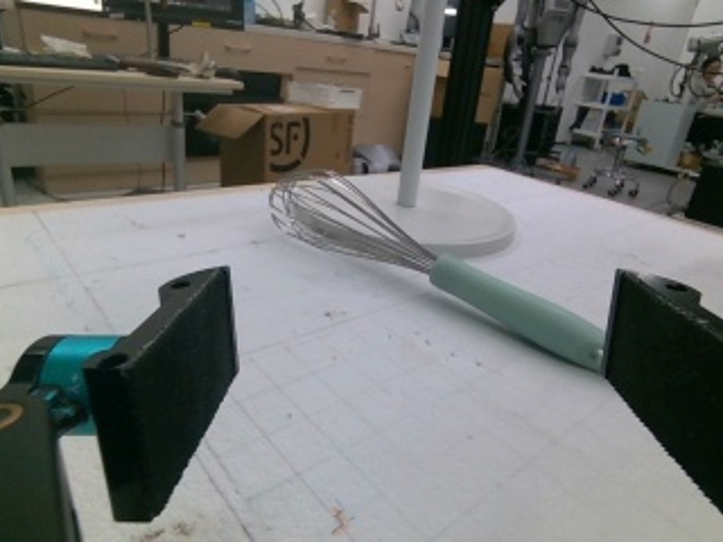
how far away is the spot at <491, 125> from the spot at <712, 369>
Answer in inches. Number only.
141.0
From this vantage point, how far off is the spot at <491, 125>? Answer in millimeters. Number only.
3394
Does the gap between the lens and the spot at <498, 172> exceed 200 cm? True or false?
false
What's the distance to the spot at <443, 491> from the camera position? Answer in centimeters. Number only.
17.9
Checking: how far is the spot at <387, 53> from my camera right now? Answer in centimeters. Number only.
299.8
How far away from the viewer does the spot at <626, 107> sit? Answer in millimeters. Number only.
4358
